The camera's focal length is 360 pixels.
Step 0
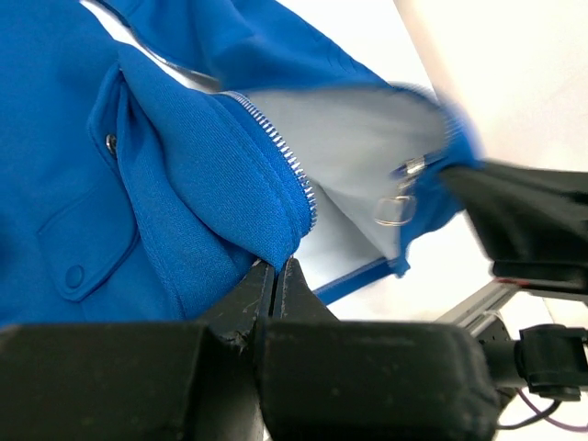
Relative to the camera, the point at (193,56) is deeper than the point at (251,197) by 26.5cm.
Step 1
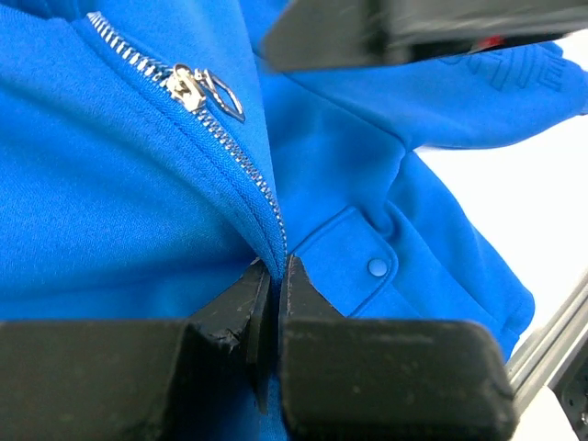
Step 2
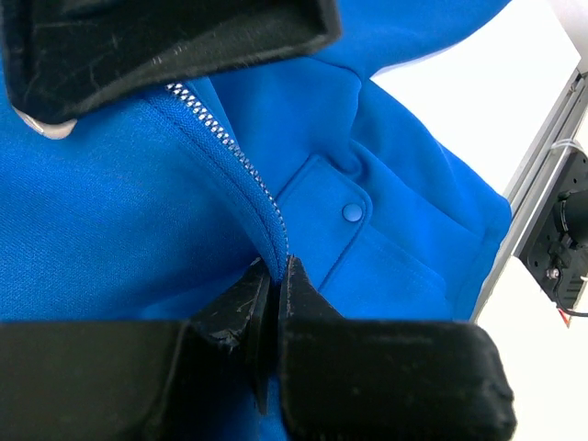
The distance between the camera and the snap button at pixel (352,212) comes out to 27.3cm.
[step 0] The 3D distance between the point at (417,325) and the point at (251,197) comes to 10.2cm.
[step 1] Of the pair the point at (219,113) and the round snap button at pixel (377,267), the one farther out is the round snap button at pixel (377,267).
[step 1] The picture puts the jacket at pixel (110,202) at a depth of 13.2cm.
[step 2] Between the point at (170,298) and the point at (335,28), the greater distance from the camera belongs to the point at (170,298).
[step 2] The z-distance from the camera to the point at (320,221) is 26.5cm.
